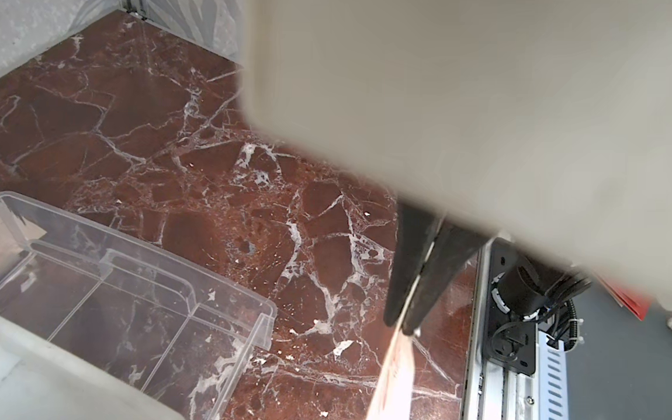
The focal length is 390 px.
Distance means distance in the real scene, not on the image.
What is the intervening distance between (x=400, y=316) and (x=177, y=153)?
1.719ft

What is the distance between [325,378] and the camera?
415mm

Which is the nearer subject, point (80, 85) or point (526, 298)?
point (526, 298)

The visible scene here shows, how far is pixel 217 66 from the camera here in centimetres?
72.3

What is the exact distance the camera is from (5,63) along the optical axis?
622mm

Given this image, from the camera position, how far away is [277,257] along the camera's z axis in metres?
0.502

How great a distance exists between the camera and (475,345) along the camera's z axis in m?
0.475

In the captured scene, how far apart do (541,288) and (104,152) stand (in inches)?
22.89

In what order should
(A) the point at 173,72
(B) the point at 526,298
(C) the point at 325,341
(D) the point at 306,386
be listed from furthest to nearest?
(A) the point at 173,72 > (B) the point at 526,298 > (C) the point at 325,341 > (D) the point at 306,386

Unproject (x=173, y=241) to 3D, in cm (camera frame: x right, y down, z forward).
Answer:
(-19.2, 3.9, 48.6)

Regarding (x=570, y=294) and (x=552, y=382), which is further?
(x=552, y=382)

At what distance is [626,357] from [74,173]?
0.777 meters

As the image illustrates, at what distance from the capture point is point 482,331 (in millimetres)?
484

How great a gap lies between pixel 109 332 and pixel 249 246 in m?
0.172

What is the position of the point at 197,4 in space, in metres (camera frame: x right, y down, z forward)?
(-0.251, -0.347, 0.793)

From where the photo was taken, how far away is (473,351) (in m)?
0.473

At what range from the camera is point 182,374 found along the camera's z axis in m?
0.389

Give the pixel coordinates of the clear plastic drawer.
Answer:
(194, 298)
